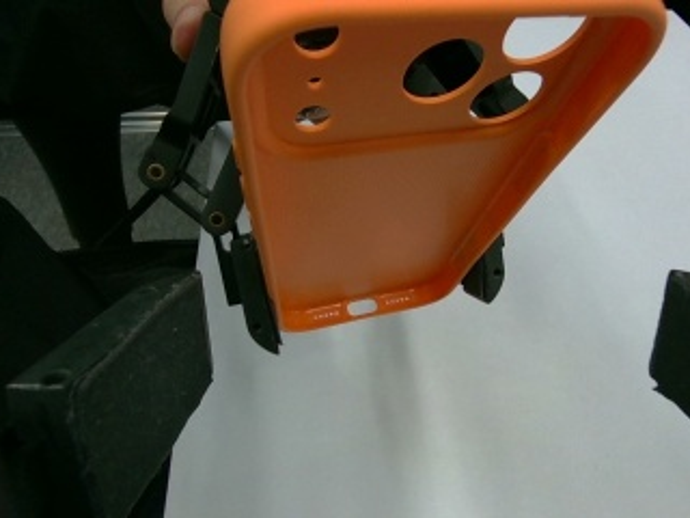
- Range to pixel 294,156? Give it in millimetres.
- 101 mm
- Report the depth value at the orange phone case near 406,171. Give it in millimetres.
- 115 mm
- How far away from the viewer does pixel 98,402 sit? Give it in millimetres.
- 64 mm
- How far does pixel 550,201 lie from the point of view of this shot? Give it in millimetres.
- 323 mm
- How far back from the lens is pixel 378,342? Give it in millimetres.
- 257 mm
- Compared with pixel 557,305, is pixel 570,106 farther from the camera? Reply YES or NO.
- NO
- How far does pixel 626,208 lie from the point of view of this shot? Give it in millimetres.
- 319 mm
